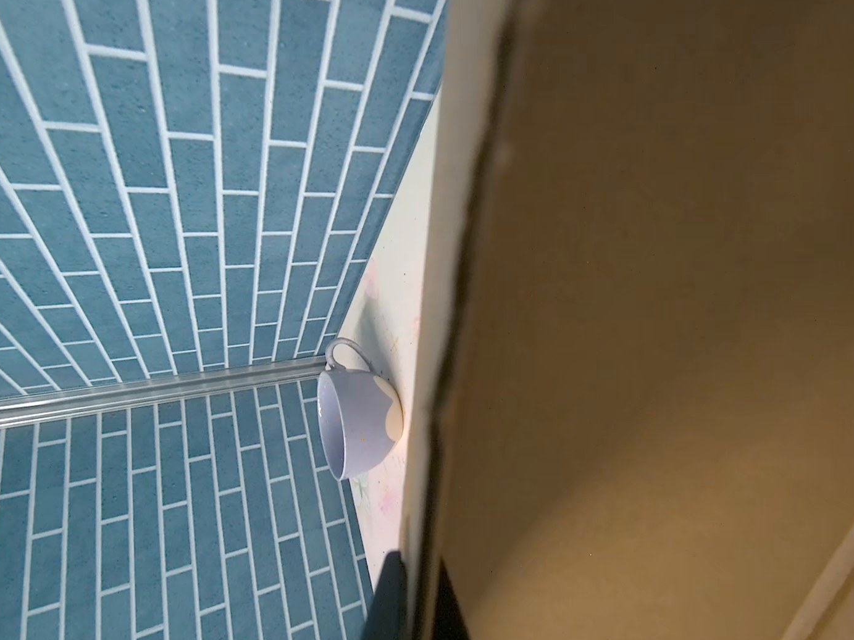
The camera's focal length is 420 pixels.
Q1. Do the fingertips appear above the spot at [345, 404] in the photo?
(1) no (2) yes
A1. (1) no

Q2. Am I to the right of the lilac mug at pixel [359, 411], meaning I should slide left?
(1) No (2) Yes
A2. (2) Yes

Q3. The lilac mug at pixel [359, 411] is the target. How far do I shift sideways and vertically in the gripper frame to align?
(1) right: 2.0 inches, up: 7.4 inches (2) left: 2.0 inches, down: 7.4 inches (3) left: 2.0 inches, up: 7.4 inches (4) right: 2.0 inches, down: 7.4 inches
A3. (2) left: 2.0 inches, down: 7.4 inches

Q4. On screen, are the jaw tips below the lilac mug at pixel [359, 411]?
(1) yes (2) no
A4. (1) yes

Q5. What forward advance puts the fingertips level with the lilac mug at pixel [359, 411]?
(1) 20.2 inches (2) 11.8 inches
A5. (2) 11.8 inches

